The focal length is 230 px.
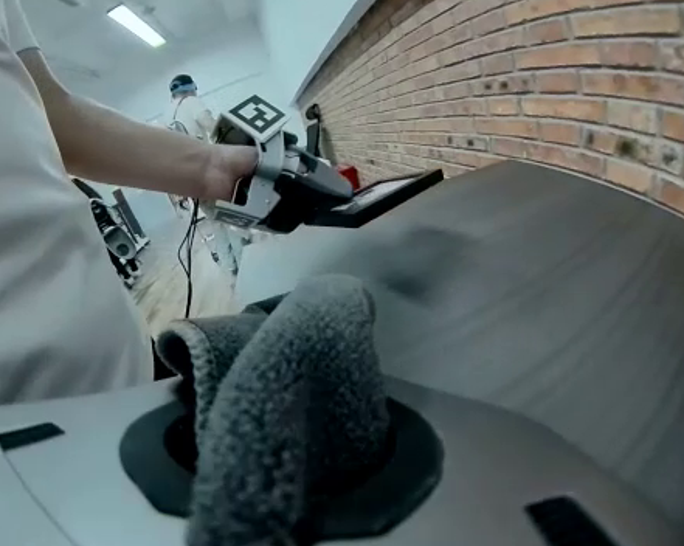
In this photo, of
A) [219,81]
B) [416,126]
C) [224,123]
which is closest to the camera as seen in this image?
[224,123]

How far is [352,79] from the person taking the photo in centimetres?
131.2

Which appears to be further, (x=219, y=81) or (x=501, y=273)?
(x=219, y=81)

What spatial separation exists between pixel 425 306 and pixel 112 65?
17.860 feet

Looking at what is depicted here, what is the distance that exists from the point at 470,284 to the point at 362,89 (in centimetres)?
153.4

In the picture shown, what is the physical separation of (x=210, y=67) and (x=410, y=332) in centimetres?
465.0

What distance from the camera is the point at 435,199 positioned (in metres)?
0.504

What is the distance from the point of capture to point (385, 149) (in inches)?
54.18

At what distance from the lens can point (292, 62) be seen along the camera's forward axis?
193.7cm

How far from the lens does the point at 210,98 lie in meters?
2.862

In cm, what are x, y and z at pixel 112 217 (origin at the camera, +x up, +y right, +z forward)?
(66.6, -290.5, 206.7)

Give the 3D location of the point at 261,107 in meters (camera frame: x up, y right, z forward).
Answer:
(0.201, -0.091, 0.233)

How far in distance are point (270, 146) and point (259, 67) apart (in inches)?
170.01

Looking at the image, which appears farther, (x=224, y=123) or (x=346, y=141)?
(x=346, y=141)

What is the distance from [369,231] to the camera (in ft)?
1.485

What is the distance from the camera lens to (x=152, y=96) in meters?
2.471

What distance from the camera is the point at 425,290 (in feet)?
0.985

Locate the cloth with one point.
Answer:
(295, 371)
